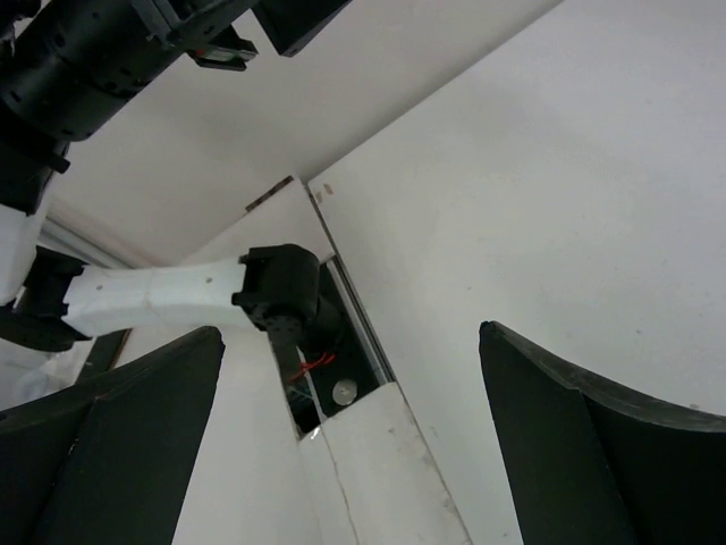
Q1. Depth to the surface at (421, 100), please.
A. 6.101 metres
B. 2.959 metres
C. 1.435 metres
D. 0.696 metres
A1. D

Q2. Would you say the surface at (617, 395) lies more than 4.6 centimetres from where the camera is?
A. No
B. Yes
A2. B

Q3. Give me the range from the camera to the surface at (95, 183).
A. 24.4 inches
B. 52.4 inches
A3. A

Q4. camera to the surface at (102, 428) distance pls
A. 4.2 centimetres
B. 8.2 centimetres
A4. B

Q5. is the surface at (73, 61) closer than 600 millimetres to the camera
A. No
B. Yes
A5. B

